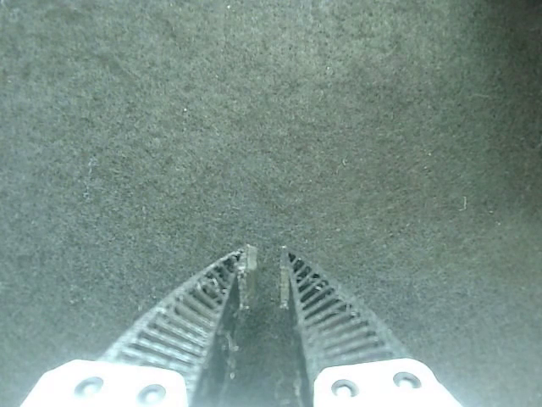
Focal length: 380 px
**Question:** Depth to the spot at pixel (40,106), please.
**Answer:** 158 millimetres

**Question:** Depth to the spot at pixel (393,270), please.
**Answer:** 141 millimetres

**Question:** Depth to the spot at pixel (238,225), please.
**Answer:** 147 millimetres

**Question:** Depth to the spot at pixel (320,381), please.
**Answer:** 74 millimetres

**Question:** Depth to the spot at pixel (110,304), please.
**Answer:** 139 millimetres

